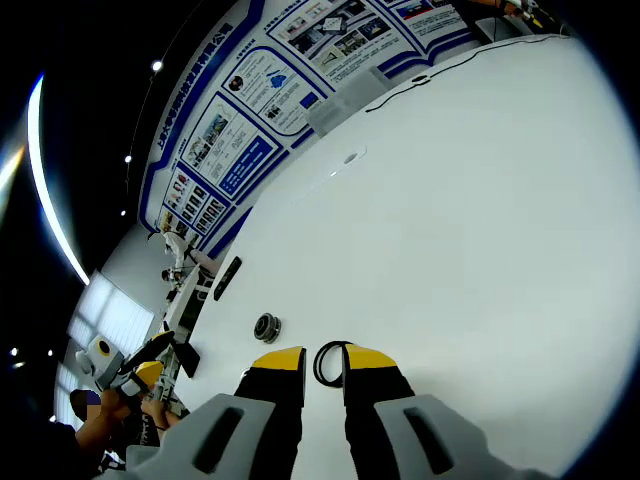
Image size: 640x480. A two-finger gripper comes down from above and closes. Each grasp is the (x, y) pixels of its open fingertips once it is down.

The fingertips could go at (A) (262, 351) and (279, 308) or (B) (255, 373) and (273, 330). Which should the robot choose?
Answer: A

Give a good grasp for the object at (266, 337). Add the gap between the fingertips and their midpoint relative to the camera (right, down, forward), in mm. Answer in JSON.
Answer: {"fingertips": [[261, 348], [279, 310]], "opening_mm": 63, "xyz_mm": [-77, 118, 281]}

